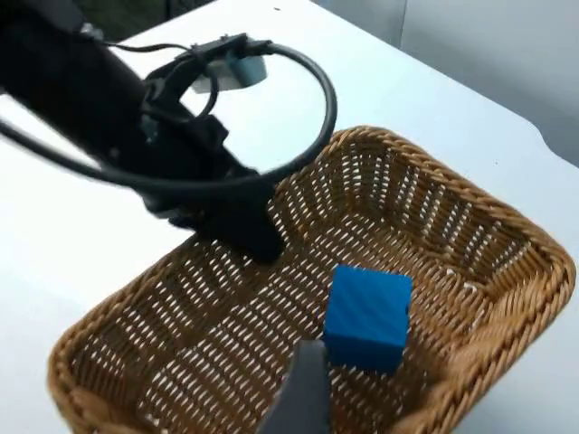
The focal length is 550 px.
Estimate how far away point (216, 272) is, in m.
0.436
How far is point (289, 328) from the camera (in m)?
0.451
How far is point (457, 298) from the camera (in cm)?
45.7
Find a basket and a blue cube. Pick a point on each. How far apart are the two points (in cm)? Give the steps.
Basket: pixel (185, 352), depth ≈ 43.5 cm
Blue cube: pixel (368, 303), depth ≈ 33.3 cm
Offset in the image plane ≈ 13.9 cm
Depth offset = 43.5 − 33.3 = 10.2 cm
Straight-line distance = √(offset in the image plane² + depth offset²) = √(13.9² + 10.2²) = 17.2 cm
